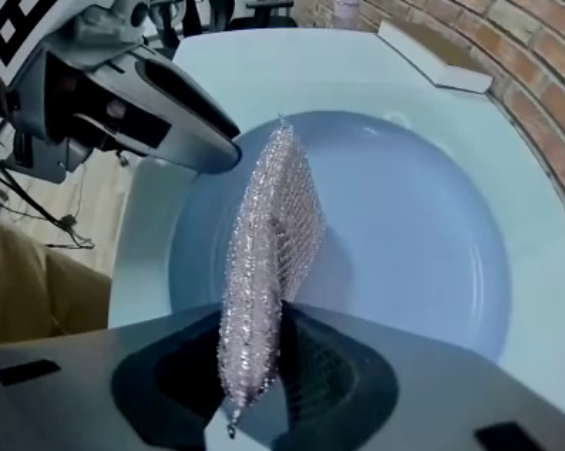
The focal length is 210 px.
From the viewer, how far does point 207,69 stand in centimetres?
26.5

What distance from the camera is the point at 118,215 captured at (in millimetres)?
979

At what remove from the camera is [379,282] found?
0.16 meters

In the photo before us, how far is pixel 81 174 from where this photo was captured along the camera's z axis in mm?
1040

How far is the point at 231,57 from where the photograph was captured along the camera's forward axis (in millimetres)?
283

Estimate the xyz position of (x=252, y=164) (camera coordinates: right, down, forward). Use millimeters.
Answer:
(-24, -50, 170)

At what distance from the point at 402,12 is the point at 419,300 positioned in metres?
0.77

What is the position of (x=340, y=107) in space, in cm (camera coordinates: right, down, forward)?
(7.6, -14.5, 24.1)

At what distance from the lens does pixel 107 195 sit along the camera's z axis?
1012 mm

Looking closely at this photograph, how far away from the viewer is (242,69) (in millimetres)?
268

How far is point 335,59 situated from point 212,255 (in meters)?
0.36

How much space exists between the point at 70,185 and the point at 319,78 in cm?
159.6

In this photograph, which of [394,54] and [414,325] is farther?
[394,54]

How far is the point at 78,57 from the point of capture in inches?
2.30

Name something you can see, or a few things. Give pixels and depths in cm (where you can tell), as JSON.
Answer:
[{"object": "plate", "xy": [412, 242], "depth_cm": 16.9}, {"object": "scrubber", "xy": [269, 228]}]

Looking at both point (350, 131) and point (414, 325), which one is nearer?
point (414, 325)

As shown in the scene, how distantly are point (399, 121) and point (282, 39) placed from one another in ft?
0.93

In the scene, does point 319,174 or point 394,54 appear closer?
point 319,174
